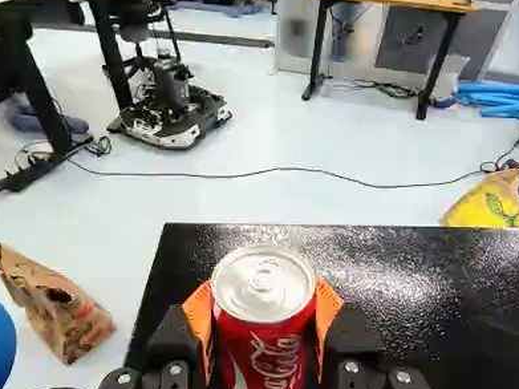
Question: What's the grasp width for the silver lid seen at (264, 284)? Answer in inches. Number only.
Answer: 2.2

